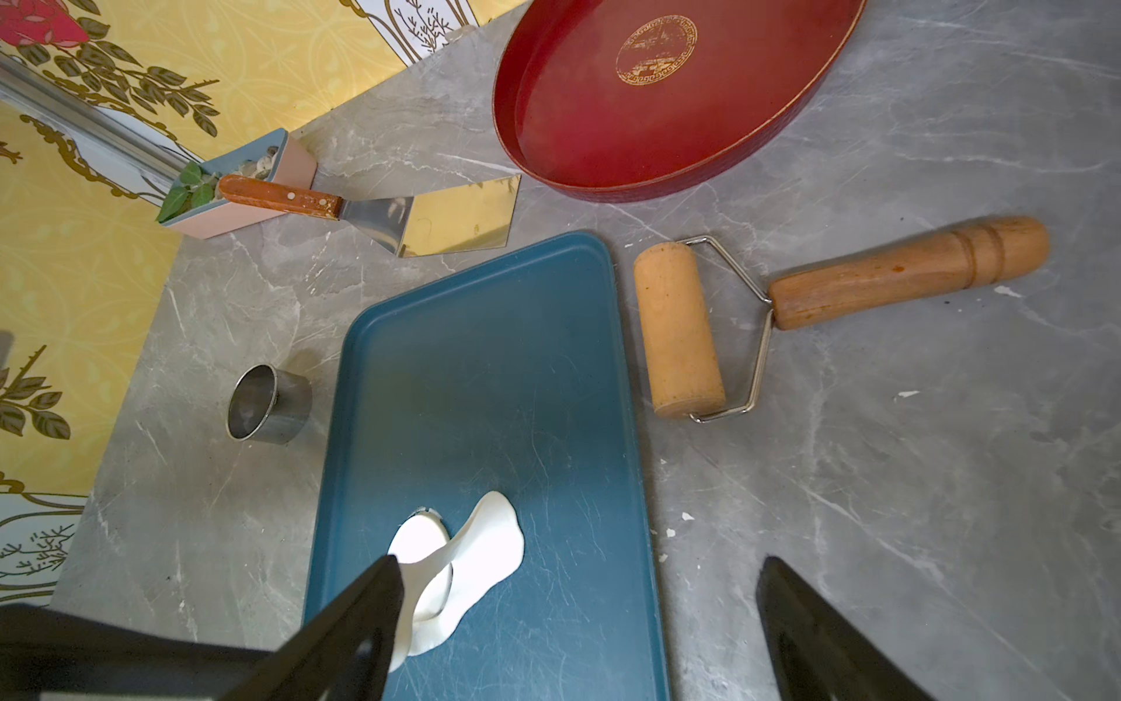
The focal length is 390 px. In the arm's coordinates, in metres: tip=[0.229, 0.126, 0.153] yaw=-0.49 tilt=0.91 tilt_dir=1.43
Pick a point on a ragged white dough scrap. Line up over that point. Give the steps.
Ragged white dough scrap: pixel (486, 545)
Where the gripper would land: (679, 544)
Gap right in the image ≈ -0.122 m
Gap up in the image ≈ -0.005 m
Image right, in the arm's axes = (cos(yaw), sin(yaw)) = (cos(-0.49), sin(-0.49)) = (0.882, -0.471)
Image up, in the arm's axes = (-sin(yaw), cos(yaw)) = (0.471, 0.882)
Move = gap right × image right + gap up × image up = -0.122 × (0.882, -0.471) + (-0.005) × (0.471, 0.882) = (-0.110, 0.053) m
New position = tip + move = (0.229, 0.126) + (-0.110, 0.053) = (0.119, 0.179) m
Distance to move = √((-0.110)² + 0.053²) = 0.122 m
Lined up before moving (within 0.02 m)? 0.122 ≥ 0.02, so no
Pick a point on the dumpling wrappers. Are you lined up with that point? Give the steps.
Dumpling wrappers: pixel (414, 540)
Where the gripper would land: (679, 544)
Gap right in the image ≈ -0.183 m
Gap up in the image ≈ -0.003 m
Image right, in the arm's axes = (cos(yaw), sin(yaw)) = (cos(-0.49), sin(-0.49)) = (0.882, -0.471)
Image up, in the arm's axes = (-sin(yaw), cos(yaw)) = (0.471, 0.882)
Move = gap right × image right + gap up × image up = -0.183 × (0.882, -0.471) + (-0.003) × (0.471, 0.882) = (-0.163, 0.084) m
New position = tip + move = (0.229, 0.126) + (-0.163, 0.084) = (0.066, 0.210) m
Distance to move = √((-0.163)² + 0.084²) = 0.183 m
Lined up (within 0.02 m)? 0.183 ≥ 0.02, so no
